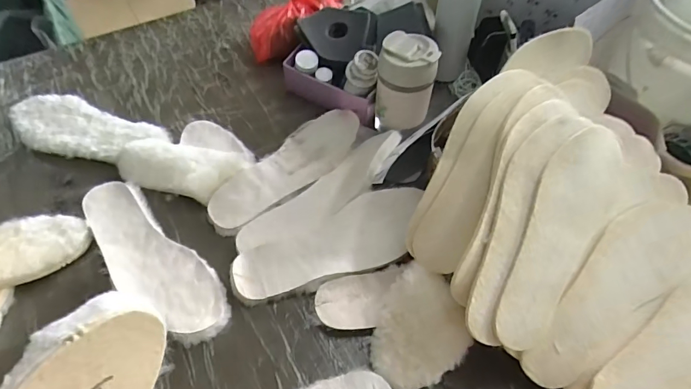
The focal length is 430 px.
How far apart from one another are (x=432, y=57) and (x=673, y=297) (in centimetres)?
40.0

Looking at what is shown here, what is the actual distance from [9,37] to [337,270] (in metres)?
1.254

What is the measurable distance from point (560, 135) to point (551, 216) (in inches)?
3.65

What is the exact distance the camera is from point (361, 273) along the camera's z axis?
54.4 cm

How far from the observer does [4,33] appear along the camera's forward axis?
1194 mm

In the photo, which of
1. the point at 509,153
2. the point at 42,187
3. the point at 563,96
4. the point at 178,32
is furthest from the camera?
the point at 178,32

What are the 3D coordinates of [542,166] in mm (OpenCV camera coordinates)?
(214, -30, 471)

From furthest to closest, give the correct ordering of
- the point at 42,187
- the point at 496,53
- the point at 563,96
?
the point at 496,53, the point at 42,187, the point at 563,96

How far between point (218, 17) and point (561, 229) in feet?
2.417

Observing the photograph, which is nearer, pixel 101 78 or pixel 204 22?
pixel 101 78

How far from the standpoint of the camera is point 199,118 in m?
0.711

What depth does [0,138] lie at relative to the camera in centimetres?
67.5

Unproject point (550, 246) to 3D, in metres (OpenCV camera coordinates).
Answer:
(0.216, 0.054, 0.456)

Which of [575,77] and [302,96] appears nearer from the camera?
[575,77]

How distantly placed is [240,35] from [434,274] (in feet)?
1.989

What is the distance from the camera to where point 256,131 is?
70.4 centimetres

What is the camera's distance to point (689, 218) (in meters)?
0.537

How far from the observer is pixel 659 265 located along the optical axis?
1.620 ft

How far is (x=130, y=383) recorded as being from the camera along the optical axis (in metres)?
0.336

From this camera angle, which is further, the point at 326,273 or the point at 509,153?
the point at 326,273

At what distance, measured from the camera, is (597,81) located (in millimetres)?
566

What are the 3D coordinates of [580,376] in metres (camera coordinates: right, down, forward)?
(0.249, 0.193, 0.459)

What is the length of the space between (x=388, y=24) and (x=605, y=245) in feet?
1.488
